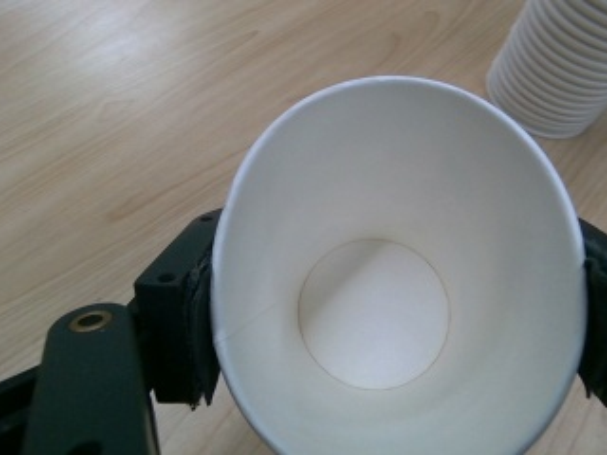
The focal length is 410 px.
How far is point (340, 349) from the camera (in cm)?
12.9
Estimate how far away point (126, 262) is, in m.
0.185
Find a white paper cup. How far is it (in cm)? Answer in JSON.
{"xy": [395, 275], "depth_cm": 14.1}
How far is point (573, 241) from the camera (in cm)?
7.8
